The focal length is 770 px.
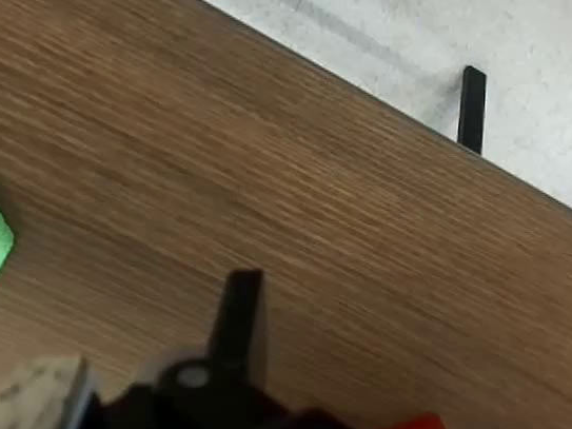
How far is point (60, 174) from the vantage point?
353 millimetres

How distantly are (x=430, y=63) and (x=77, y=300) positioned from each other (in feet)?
2.790

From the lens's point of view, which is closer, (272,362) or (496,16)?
(272,362)

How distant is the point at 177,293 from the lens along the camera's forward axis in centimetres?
37.0

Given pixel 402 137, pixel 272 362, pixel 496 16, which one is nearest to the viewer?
pixel 402 137

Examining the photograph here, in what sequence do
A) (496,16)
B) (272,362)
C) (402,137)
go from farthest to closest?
(496,16) > (272,362) > (402,137)

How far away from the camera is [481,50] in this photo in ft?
3.655

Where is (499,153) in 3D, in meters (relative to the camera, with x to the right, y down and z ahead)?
(0.327, -0.094, 1.159)

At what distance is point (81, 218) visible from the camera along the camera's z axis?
1.176 feet

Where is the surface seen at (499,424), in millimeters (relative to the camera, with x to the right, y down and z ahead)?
(113, 111, 400)

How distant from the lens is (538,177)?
1.171m

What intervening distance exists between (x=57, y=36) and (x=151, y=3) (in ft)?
0.137

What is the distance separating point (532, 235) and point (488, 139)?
81.3cm

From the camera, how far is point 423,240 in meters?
0.369

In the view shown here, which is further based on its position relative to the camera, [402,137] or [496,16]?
[496,16]

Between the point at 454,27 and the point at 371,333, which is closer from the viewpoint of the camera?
the point at 371,333

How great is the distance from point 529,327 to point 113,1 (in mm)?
250

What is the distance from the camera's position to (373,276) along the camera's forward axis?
372 millimetres

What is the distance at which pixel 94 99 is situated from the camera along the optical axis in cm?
34.4

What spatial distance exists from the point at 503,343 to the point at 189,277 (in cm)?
16.1

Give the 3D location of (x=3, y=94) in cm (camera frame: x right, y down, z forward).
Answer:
(-12.0, -5.1, 34.2)

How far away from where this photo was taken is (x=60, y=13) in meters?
0.334

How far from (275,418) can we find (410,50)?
1058mm
